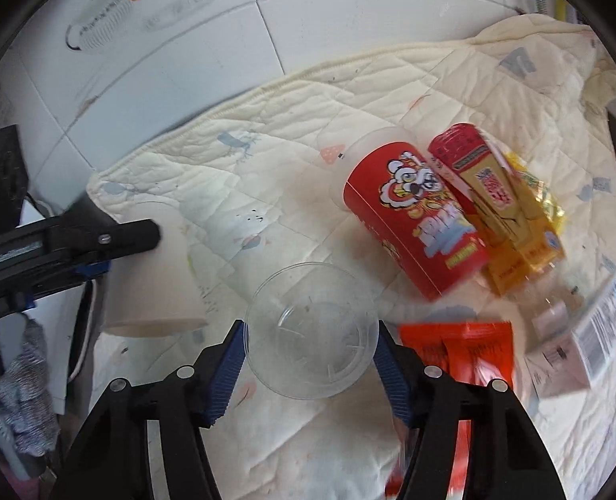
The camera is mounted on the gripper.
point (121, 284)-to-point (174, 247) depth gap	0.032 m
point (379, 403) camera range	0.137 m
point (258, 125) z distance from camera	0.246 m
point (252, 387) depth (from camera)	0.164 m
